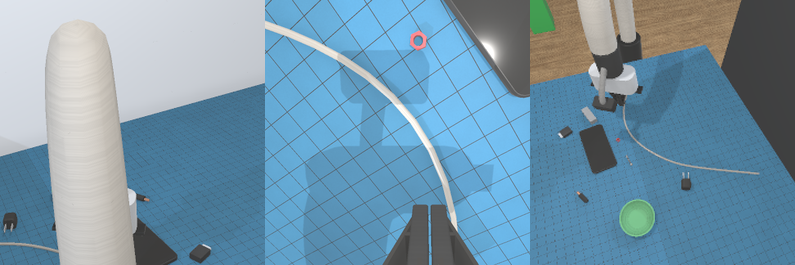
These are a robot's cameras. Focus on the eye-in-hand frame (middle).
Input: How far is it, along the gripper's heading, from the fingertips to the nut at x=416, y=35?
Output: 0.055 m.
